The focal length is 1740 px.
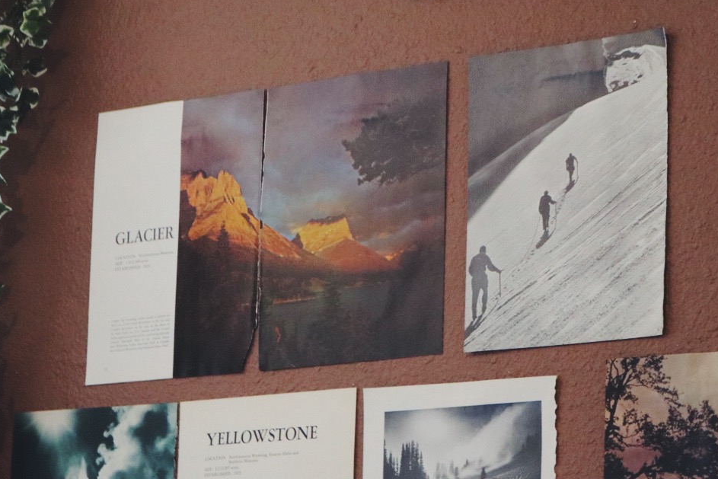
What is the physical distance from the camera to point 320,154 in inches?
110

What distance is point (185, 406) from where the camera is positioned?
2.80 metres

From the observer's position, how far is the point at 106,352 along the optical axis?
2.90 m

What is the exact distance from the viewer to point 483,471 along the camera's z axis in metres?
2.54

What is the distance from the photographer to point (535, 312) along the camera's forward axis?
257 cm

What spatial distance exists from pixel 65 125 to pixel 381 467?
878 mm

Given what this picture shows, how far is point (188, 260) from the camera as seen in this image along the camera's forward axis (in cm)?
287

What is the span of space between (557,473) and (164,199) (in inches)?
33.0

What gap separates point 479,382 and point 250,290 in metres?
0.43

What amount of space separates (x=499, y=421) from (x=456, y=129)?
47 cm

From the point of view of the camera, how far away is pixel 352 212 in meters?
2.74

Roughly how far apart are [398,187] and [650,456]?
1.94 ft

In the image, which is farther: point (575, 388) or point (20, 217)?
point (20, 217)

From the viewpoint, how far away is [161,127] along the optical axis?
2941mm

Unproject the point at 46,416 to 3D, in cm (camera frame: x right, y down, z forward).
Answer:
(-52, 29, 291)

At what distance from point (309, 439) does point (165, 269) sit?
1.32 feet

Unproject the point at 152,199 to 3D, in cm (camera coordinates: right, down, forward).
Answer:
(-35, -7, 292)

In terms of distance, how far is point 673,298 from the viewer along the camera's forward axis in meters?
2.48

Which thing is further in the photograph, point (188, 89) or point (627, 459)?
point (188, 89)

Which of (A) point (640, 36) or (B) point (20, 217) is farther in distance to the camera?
(B) point (20, 217)

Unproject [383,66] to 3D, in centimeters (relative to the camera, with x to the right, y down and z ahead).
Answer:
(4, -28, 279)
